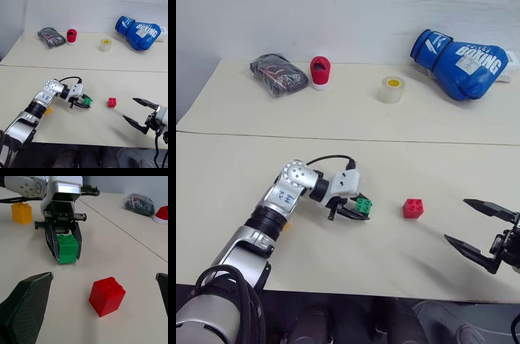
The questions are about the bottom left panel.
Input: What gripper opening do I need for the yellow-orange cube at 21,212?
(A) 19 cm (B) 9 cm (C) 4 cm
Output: (C)
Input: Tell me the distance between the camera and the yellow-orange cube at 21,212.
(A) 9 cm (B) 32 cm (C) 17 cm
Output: (B)
